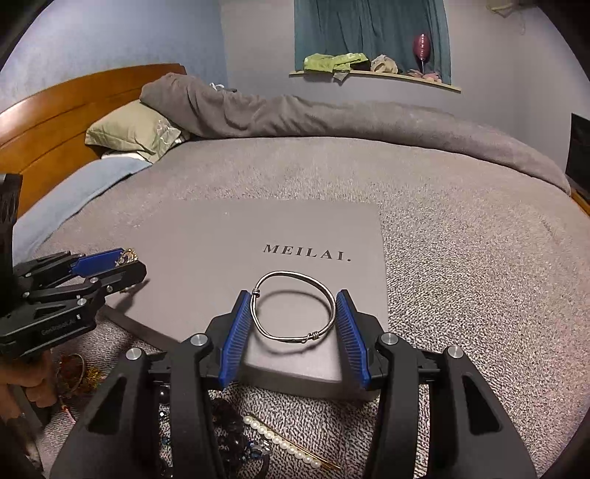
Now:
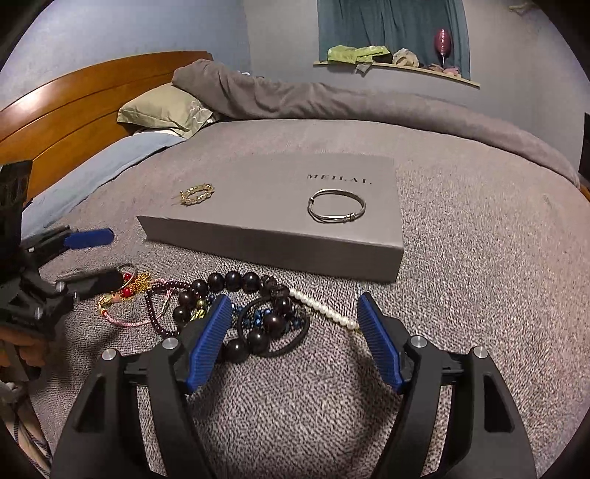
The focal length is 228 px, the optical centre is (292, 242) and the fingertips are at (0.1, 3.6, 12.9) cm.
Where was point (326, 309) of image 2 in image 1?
[288, 445]
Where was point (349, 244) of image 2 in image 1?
[306, 380]
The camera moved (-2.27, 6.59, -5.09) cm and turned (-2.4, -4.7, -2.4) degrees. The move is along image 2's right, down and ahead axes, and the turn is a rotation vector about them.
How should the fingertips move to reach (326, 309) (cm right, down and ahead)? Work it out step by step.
Match in image 1: (288, 445)
Lens distortion: too large to triangulate
Depth by eye ≈ 14.6 cm
Right of the camera ≈ 2.3 cm
Down from the camera ≈ 4.4 cm
Offset = (right, down, depth) − fingertips = (2.3, 4.4, 14.6) − (0.1, 3.6, 12.9) = (2.2, 0.8, 1.7) cm
Between the fingers? maybe
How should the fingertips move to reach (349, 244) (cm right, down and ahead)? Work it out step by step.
Match in image 1: (306, 380)
Lens distortion: too large to triangulate
Depth by eye ≈ 15.3 cm
Right of the camera = (x − centre x) × depth / focal length = (349 − 292) × 15.3 / 228 = 3.8 cm
Down from the camera = (y − centre y) × depth / focal length = (244 − 242) × 15.3 / 228 = 0.1 cm
Offset = (right, down, depth) − fingertips = (3.8, 0.1, 15.3) − (0.1, 3.6, 12.9) = (3.7, -3.5, 2.4) cm
Between the fingers? no
